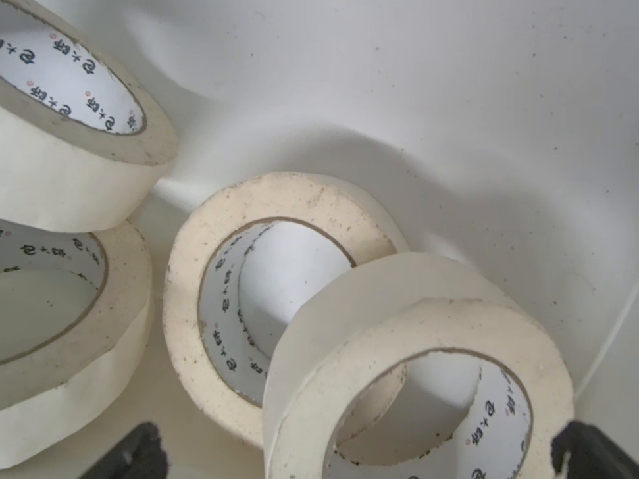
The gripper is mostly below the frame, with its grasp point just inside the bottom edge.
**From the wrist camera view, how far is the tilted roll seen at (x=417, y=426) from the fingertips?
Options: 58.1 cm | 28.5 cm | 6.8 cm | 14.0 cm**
14.0 cm

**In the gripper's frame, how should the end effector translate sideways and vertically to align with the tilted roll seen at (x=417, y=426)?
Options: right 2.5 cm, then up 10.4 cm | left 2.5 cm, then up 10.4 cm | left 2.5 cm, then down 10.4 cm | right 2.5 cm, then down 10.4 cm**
right 2.5 cm, then down 10.4 cm

